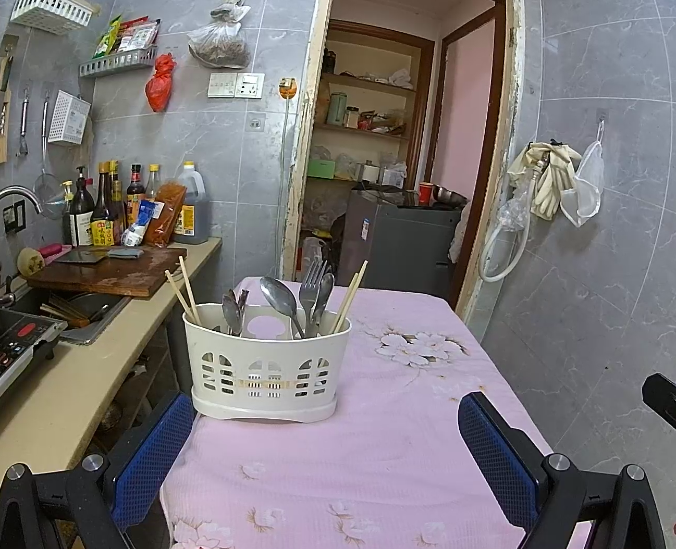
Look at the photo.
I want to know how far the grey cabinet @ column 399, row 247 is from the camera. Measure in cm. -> 147.5 centimeters.
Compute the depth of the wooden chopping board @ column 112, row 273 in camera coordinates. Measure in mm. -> 581 millimeters.
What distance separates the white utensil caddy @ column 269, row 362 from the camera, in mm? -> 319 millimeters.
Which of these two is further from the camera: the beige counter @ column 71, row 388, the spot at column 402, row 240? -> The spot at column 402, row 240.
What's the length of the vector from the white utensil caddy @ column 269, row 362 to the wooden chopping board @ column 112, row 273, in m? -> 0.507 meters.
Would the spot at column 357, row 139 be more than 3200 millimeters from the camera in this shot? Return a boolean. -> False
